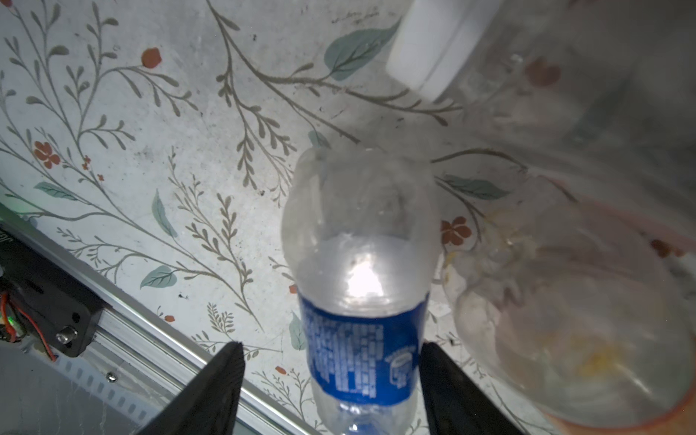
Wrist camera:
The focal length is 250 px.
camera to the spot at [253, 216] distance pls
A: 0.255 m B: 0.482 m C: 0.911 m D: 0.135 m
D
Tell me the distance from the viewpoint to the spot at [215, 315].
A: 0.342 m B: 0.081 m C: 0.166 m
C
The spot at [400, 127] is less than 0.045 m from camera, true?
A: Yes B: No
B
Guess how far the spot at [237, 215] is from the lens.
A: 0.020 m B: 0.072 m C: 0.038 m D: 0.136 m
D
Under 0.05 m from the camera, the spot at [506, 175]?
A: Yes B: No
B
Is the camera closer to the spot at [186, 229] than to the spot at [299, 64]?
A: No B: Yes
A
